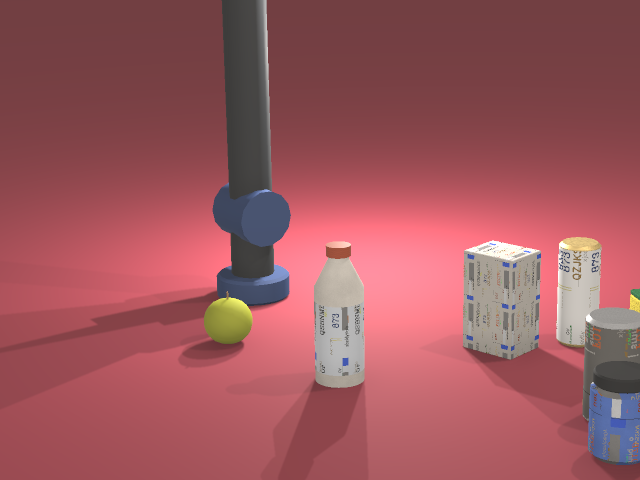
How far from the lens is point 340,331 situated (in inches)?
68.88

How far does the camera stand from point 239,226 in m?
2.044

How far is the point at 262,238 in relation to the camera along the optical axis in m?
2.058

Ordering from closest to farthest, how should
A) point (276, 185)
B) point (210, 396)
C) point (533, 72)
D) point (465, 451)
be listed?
point (465, 451) → point (210, 396) → point (276, 185) → point (533, 72)

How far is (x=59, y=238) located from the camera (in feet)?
7.985

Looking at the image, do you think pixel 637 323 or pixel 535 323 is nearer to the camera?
pixel 637 323

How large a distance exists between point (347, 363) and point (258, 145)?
16.05 inches

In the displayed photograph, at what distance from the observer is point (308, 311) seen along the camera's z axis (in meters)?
2.049

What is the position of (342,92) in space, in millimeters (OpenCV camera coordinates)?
(57, -372, 3727)

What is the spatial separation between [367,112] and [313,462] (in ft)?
6.488

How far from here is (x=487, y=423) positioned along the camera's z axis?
1657 mm

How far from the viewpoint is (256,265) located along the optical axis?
208.0cm

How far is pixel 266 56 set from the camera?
79.55 inches

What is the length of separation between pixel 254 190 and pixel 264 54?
0.188m

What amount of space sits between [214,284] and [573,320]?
563 mm

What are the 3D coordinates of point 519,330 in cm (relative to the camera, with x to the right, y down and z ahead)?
(25.0, 11.4, 185.4)

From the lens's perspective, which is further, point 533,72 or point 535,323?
point 533,72
